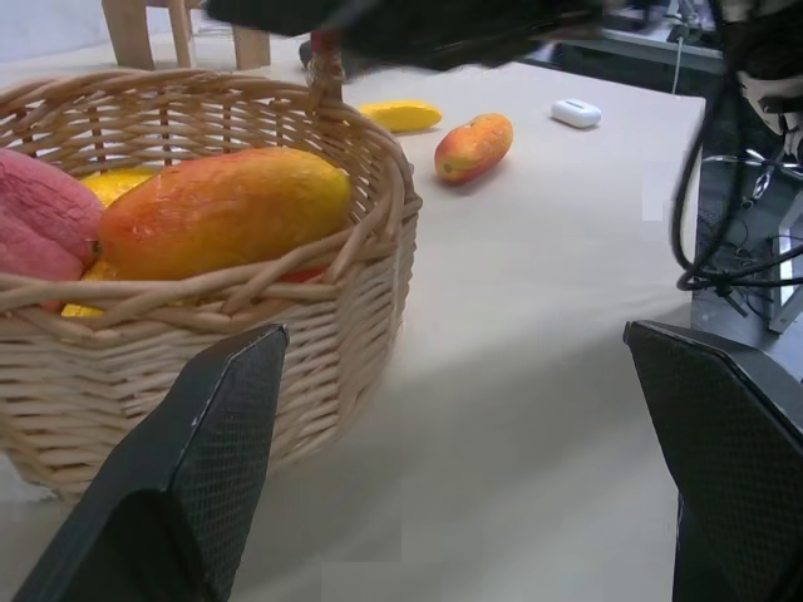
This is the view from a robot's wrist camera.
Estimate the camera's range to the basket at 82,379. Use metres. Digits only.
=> 0.136
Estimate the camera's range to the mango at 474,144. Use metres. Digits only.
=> 0.410
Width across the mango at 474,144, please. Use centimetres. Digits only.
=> 4.3
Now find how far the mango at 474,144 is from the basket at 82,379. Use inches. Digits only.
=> 13.7
